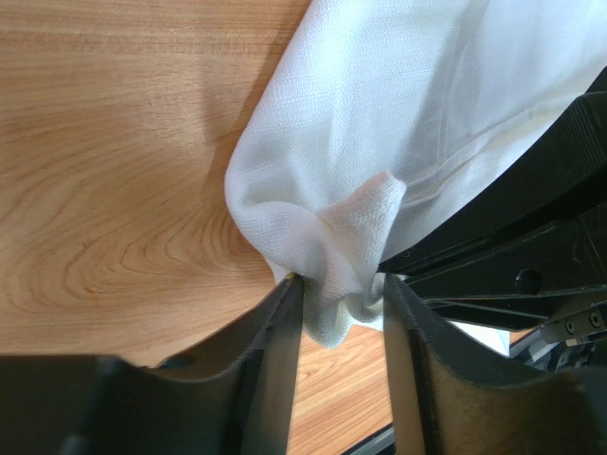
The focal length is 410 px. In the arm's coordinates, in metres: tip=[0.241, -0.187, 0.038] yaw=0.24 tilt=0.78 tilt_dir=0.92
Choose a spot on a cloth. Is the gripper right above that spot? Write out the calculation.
Cloth: pixel (419, 87)
Where the gripper would land: (343, 283)
Error right in the image ≈ 0.062 m
Error up in the image ≈ 0.063 m
Image right, in the arm's axes = (cos(yaw), sin(yaw)) = (cos(0.24), sin(0.24)) = (0.971, 0.238)
Image up, in the arm's axes = (-sin(yaw), cos(yaw)) = (-0.238, 0.971)
Move = error right · image right + error up · image up = 0.062 · (0.971, 0.238) + 0.063 · (-0.238, 0.971) = (0.045, 0.076) m
New position = tip + move = (0.241, -0.187) + (0.045, 0.076) = (0.286, -0.111) m
Length of the move = √(0.045² + 0.076²) = 0.088 m
Lined up (within 0.02 m)? 0.088 ≥ 0.02, so no
